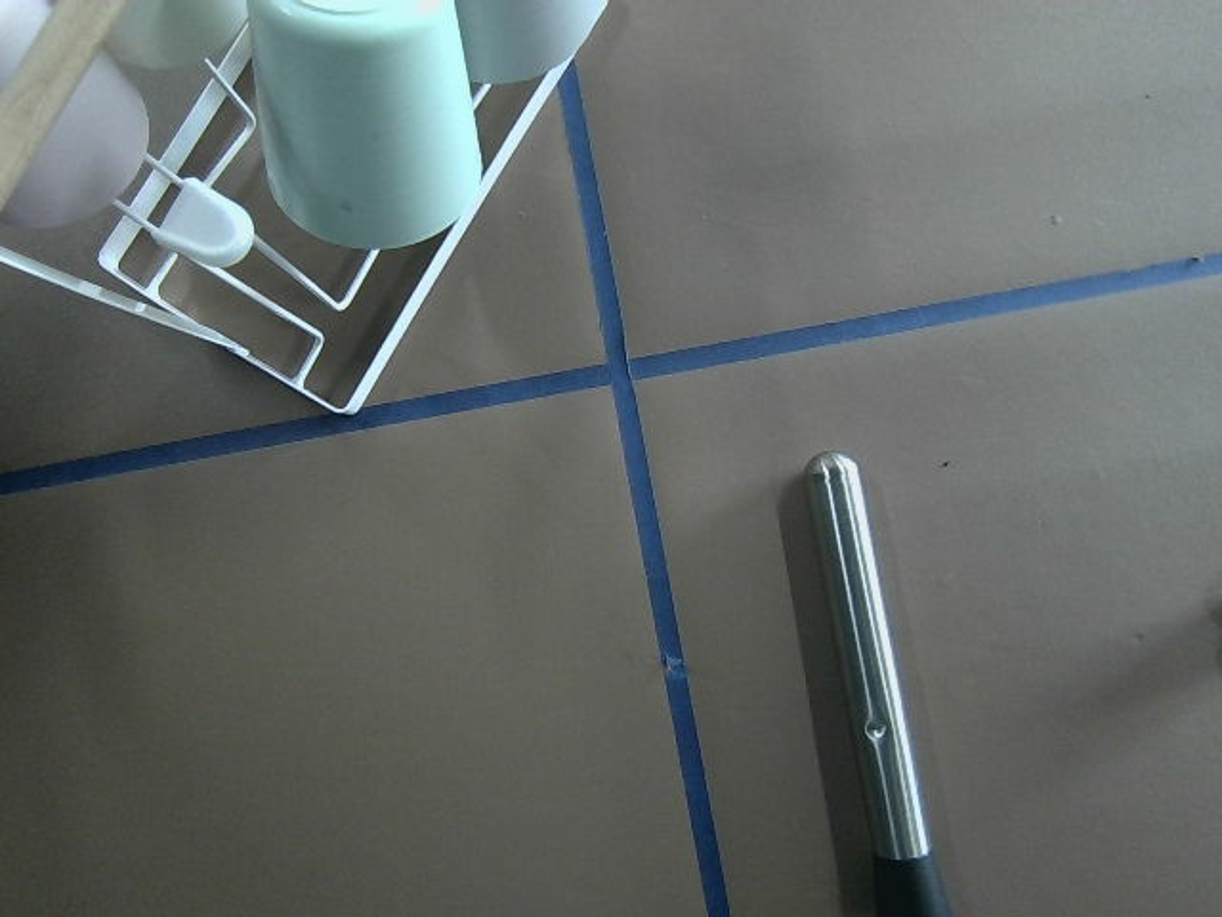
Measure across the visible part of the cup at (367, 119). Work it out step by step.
Physical size ≈ 6.6 cm
Edge pixels: (263, 129), (472, 111)
Apparent size = √((472 - 263)² + (129 - 111)²) = 210 px
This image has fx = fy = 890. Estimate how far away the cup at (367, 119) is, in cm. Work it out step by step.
Distance from the camera = focal length × physical size / apparent size = 890 × 6.6 / 210 = 28.0 cm
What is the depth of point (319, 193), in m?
0.291
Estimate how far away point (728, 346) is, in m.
0.402
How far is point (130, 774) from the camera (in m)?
0.397
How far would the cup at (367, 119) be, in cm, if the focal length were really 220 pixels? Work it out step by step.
Distance from the camera = focal length × physical size / apparent size = 220 × 6.6 / 210 = 6.9 cm
